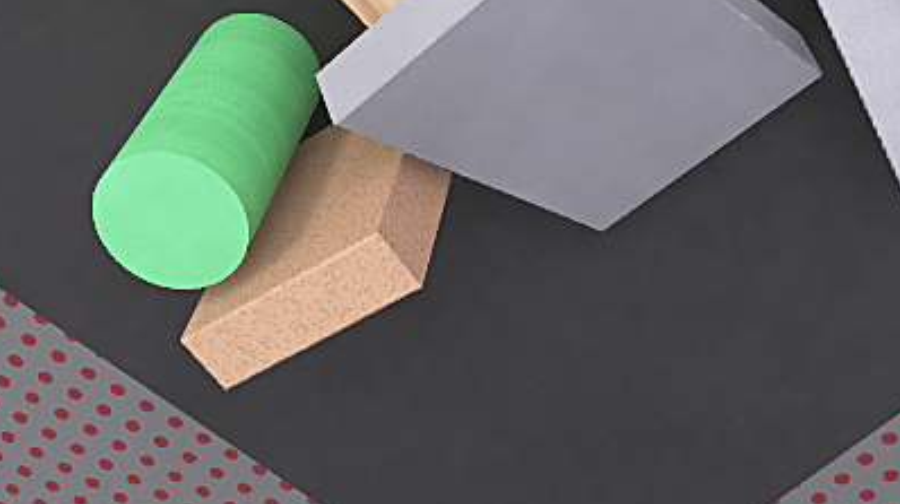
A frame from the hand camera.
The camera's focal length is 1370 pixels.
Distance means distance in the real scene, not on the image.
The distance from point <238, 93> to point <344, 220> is 4.5 centimetres.
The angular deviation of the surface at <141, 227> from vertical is 90 degrees.
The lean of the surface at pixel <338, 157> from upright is 0 degrees.
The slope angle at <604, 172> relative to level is 38 degrees.
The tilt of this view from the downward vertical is 33 degrees.
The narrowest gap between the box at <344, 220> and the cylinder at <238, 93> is 0.5 centimetres.
